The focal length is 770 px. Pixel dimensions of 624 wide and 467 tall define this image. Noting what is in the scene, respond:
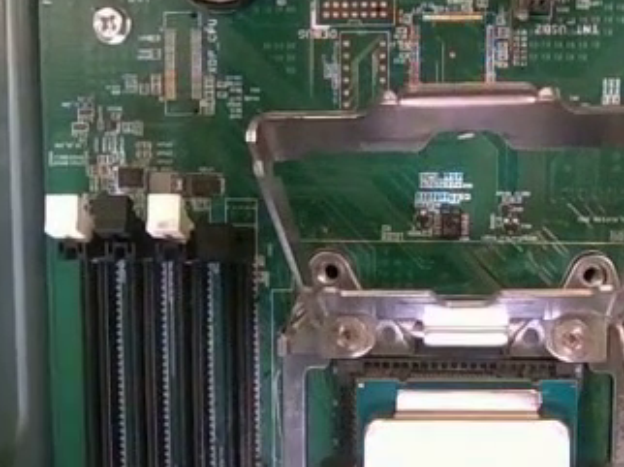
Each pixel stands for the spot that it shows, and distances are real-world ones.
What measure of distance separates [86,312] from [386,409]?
6.8 centimetres

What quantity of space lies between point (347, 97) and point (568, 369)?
0.238 feet

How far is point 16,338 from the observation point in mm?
168

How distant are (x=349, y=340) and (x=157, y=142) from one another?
0.059m

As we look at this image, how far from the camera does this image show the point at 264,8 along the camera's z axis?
0.163 m

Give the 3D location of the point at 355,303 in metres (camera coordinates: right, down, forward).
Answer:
(0.009, 0.015, 0.158)

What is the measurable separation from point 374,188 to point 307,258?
0.021 meters

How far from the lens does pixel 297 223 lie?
6.48 inches

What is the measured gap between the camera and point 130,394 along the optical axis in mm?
169

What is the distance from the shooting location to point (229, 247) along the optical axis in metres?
0.150

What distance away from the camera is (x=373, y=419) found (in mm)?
146

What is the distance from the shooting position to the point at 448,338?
15.4 cm

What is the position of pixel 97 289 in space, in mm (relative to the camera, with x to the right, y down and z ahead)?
(-45, 12, 168)

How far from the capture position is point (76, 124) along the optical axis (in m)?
0.172
